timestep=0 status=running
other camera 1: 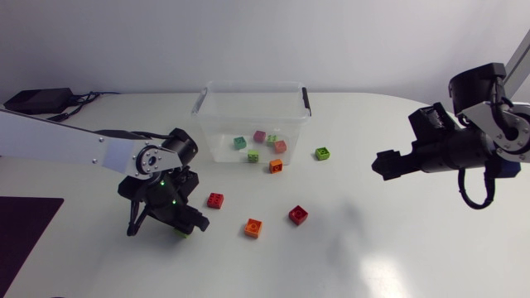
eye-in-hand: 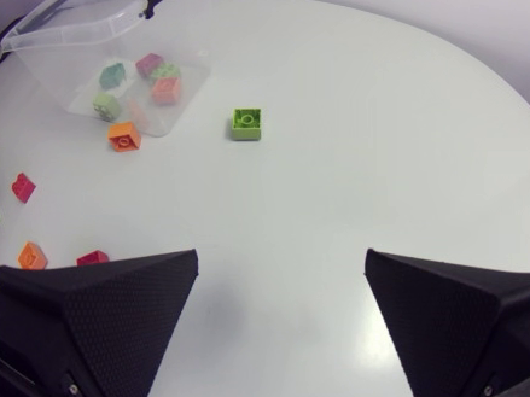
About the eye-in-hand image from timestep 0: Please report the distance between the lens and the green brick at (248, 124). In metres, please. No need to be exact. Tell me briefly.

Roughly 0.30 m.

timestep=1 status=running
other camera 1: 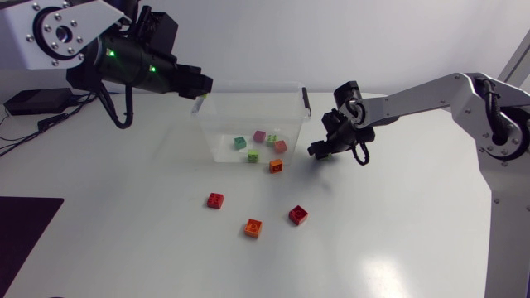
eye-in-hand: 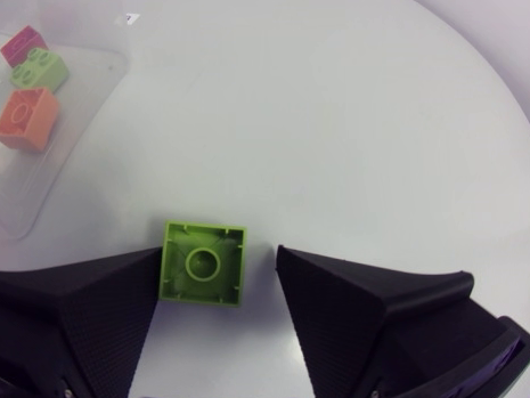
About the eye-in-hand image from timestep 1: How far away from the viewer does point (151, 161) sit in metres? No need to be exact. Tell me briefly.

Somewhere near 0.12 m.

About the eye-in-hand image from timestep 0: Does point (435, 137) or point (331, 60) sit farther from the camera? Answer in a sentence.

My answer is point (331, 60).

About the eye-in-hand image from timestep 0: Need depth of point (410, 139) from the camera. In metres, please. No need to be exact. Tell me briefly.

Around 0.31 m.

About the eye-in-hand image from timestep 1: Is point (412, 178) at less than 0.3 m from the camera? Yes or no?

Yes

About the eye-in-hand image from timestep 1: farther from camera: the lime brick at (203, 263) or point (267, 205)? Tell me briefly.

Farther: point (267, 205)

